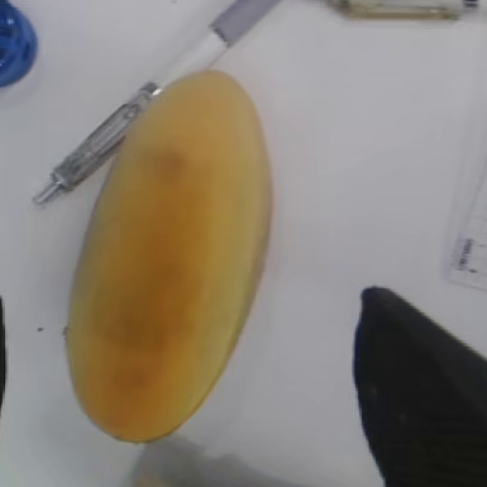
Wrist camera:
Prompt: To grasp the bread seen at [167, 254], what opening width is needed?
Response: Around 5.7 centimetres across.

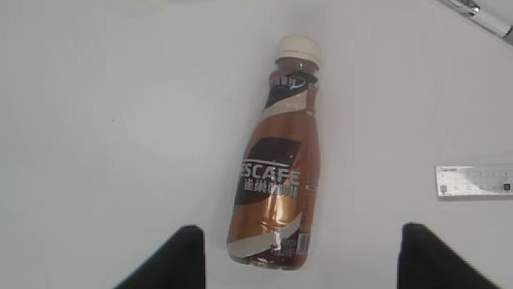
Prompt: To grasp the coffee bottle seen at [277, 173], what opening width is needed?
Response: Around 5.2 centimetres across.

